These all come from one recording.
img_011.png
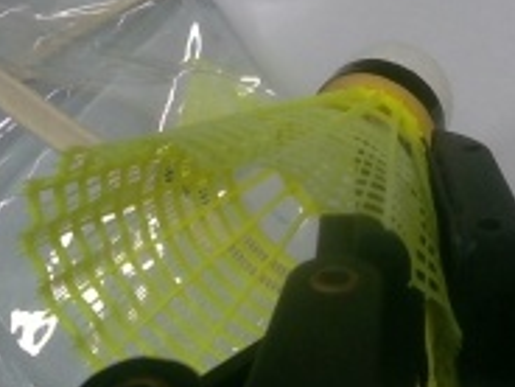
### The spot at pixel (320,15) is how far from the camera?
The depth is 35.9 cm.

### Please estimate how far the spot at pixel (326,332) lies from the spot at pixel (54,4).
Roughly 34.0 cm.

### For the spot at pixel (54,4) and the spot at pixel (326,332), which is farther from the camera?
The spot at pixel (54,4) is more distant.

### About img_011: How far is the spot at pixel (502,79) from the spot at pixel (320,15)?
Around 11.9 cm, point to point.

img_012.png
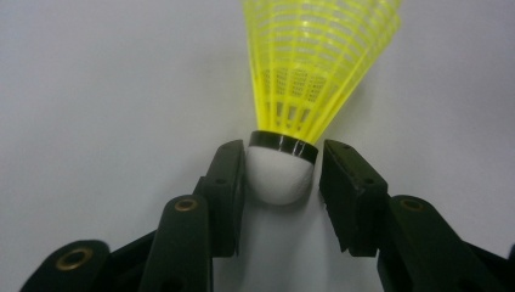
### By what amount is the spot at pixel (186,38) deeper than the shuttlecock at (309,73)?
It's 6.8 cm deeper.

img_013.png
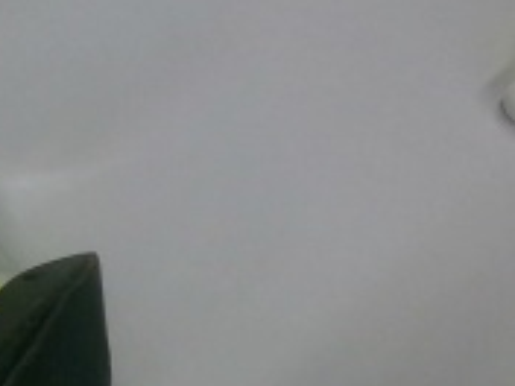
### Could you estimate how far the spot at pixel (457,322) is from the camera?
Roughly 32.5 cm from the viewpoint.

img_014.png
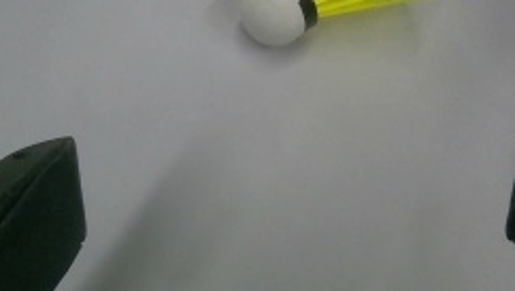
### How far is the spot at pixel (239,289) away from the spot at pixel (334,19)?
I get 12.0 cm.

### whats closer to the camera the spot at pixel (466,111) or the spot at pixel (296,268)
The spot at pixel (296,268) sits closer.

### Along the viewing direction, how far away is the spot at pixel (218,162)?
About 16.2 cm.

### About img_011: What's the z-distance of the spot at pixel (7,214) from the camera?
Estimated at 35.8 cm.

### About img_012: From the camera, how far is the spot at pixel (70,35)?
Depth: 14.2 cm.

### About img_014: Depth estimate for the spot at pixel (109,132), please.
The camera is 15.6 cm from the spot at pixel (109,132).

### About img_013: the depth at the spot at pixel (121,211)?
The camera is 31.2 cm from the spot at pixel (121,211).

